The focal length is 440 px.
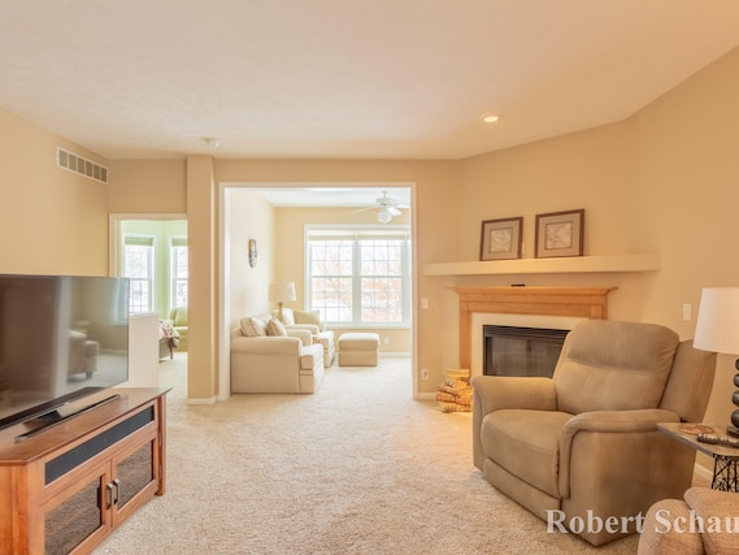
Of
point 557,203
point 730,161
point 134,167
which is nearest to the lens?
point 730,161

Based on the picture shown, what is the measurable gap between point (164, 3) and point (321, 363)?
4423 millimetres

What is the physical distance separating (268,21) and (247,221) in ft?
13.3

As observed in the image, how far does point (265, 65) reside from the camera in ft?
8.81

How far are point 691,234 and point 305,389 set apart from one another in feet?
12.9

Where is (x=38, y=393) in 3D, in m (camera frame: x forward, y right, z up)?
(2.08, -1.57, -0.55)

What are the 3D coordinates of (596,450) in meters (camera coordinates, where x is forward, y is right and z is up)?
(2.07, 1.09, -0.82)

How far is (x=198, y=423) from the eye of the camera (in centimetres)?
404

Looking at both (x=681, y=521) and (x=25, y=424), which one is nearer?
(x=681, y=521)

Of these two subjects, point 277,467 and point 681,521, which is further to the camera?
point 277,467

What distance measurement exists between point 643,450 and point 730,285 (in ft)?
4.00

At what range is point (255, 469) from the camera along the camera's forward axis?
3.02 m

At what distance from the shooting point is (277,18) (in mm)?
2208

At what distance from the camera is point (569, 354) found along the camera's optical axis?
118 inches

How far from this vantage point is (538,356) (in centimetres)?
419

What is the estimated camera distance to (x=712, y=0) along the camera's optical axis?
80.8 inches

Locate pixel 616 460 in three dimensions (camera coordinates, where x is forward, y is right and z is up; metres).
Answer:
(2.09, 1.19, -0.88)

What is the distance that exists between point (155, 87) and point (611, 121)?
140 inches

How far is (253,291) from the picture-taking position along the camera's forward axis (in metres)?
6.34

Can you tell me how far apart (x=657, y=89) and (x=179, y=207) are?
449 centimetres

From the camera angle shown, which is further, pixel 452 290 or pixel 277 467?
pixel 452 290

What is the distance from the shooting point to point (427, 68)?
8.93 ft

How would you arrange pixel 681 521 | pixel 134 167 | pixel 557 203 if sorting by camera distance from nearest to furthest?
pixel 681 521 → pixel 557 203 → pixel 134 167
